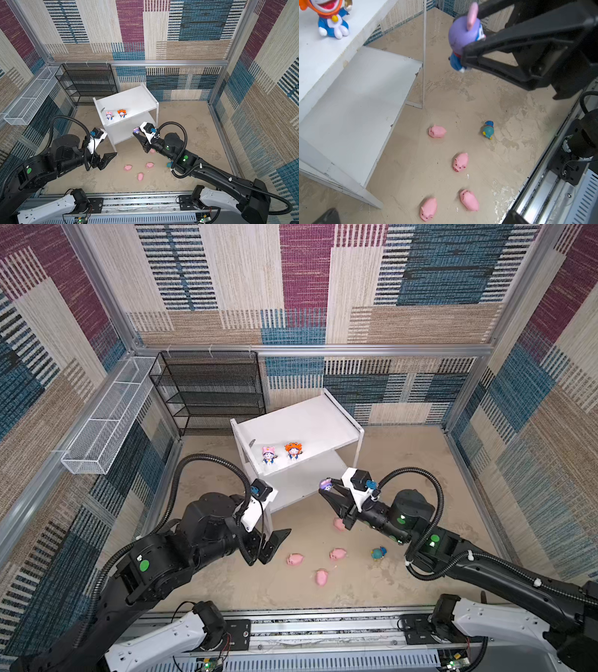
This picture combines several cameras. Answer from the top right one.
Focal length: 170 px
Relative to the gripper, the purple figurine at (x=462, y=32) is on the right.
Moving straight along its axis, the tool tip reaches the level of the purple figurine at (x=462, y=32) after 8 cm.
